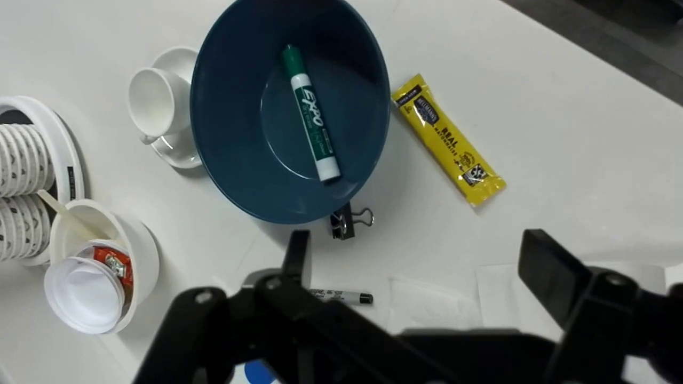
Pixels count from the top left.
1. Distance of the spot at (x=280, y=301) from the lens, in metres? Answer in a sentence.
The distance between the lens and the spot at (x=280, y=301) is 0.106 metres.
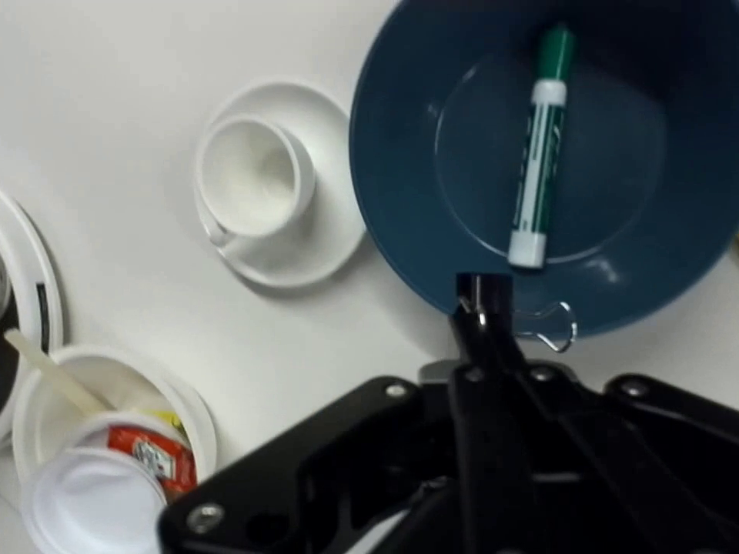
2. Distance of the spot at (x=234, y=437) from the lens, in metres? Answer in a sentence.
The distance between the lens and the spot at (x=234, y=437) is 0.397 metres.
